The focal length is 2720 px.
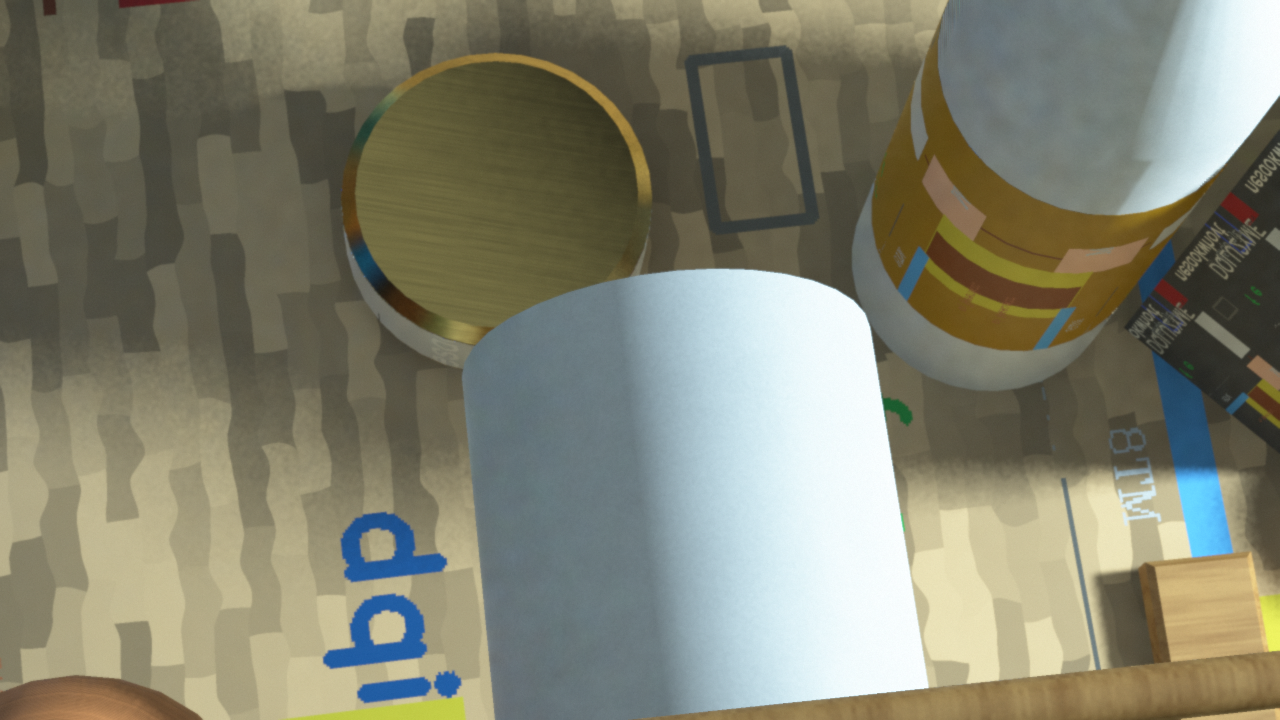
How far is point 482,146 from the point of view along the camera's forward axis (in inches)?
29.23

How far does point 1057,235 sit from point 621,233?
14.2 cm

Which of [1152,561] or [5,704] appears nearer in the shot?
[5,704]

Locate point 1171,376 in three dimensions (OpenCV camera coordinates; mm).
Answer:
(151, 5, 772)

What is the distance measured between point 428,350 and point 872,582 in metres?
0.32

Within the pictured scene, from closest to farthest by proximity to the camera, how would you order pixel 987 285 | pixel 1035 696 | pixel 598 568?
pixel 1035 696
pixel 598 568
pixel 987 285

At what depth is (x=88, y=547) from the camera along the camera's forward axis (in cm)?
74.0

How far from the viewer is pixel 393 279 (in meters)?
0.73

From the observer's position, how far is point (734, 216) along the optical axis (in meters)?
0.78

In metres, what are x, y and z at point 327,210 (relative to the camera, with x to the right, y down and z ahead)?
(-0.089, -0.042, 0.772)

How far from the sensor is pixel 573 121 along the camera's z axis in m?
0.75

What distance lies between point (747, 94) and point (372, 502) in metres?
0.16

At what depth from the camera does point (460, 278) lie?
0.73 m

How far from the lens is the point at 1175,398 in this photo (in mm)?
771

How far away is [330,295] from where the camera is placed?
2.509 feet

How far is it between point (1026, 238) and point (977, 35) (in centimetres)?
7.1

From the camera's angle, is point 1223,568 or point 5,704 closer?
point 5,704
